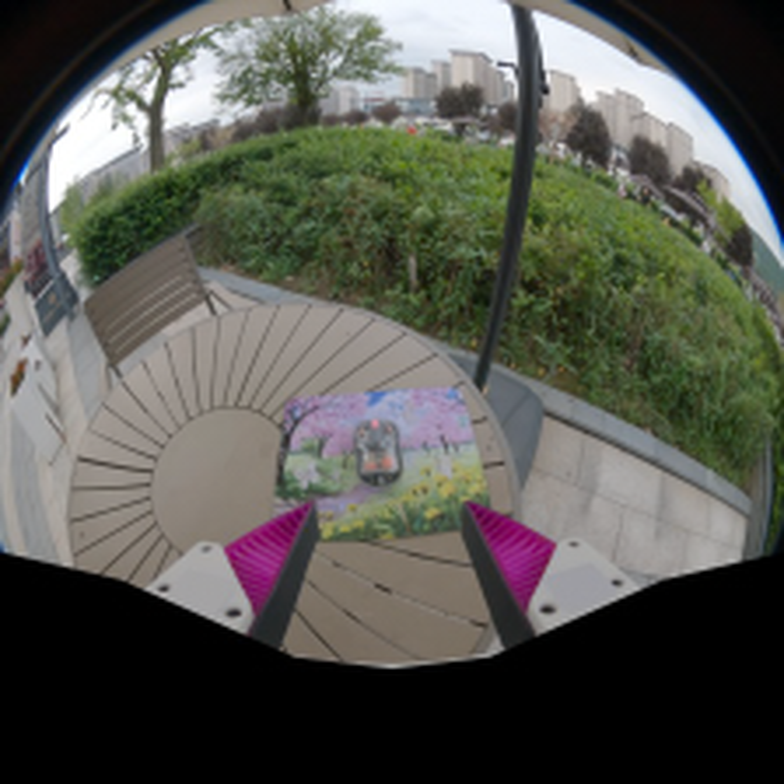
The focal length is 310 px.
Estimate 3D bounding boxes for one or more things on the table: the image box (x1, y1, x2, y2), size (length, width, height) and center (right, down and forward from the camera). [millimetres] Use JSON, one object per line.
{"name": "colorful floral mouse pad", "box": [276, 388, 490, 542], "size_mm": [273, 214, 25], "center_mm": [-18, 83, 392]}

